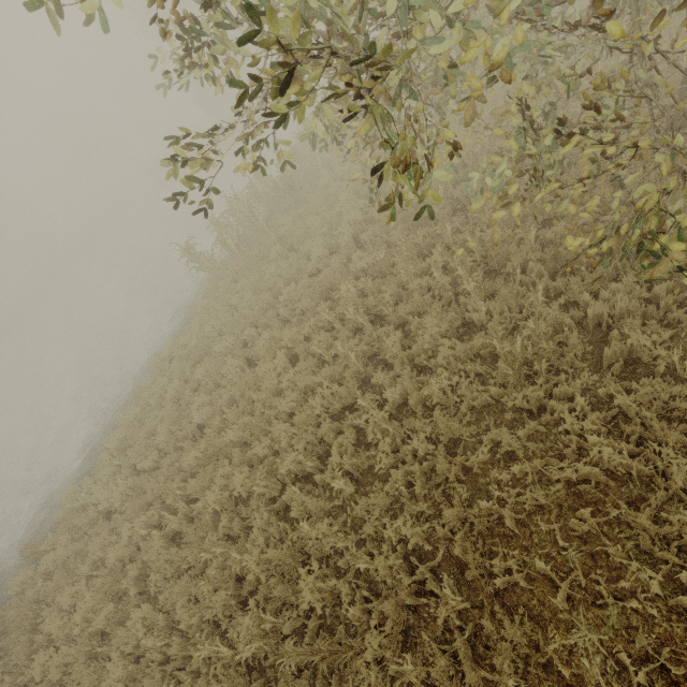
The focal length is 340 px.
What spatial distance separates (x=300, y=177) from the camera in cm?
1436

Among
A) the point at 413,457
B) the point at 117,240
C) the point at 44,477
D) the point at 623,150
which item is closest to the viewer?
the point at 623,150

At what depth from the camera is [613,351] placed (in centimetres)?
468

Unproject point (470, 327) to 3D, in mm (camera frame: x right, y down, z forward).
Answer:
(2382, -292, 6434)

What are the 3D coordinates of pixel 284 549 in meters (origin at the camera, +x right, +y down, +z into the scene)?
(-0.90, 3.17, 5.30)

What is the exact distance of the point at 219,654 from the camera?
15.9ft

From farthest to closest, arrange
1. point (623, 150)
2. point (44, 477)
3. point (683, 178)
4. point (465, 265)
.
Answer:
point (44, 477) > point (465, 265) > point (623, 150) > point (683, 178)

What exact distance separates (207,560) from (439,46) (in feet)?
25.0

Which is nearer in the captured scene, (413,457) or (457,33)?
(457,33)

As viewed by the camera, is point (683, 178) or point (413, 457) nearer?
point (683, 178)

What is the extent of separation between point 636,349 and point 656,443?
4.52 feet

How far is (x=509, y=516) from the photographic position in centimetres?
424

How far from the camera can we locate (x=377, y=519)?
535 centimetres

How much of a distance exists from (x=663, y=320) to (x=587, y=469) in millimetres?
2597

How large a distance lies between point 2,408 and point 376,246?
90.3 ft

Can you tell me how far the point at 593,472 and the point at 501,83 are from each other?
11544 mm

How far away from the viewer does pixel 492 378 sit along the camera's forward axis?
18.6 ft

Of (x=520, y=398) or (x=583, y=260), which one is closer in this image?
(x=520, y=398)

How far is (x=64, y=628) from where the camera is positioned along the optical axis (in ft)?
24.1

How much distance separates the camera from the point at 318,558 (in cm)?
544

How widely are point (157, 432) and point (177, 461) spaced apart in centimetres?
135
